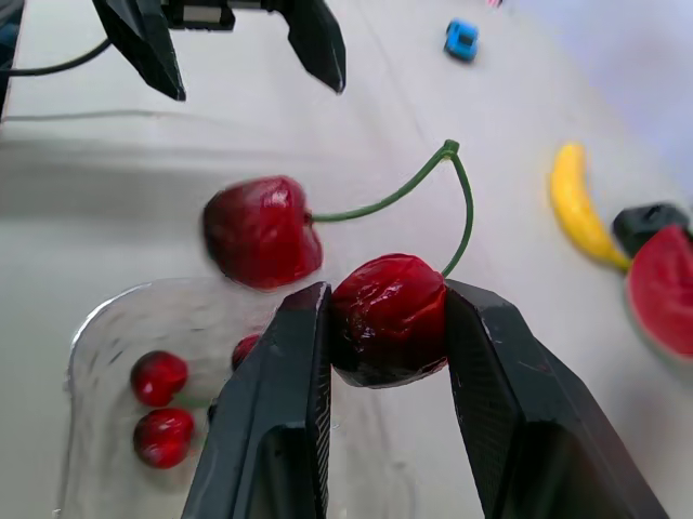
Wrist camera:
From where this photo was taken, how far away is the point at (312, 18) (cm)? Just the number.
21.0
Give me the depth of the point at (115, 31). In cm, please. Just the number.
16.9
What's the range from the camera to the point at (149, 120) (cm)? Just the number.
37.1
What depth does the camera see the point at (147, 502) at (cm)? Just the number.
22.5
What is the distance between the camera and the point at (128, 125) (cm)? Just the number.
36.1
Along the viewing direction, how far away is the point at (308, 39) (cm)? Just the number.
21.5
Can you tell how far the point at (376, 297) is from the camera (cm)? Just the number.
8.8
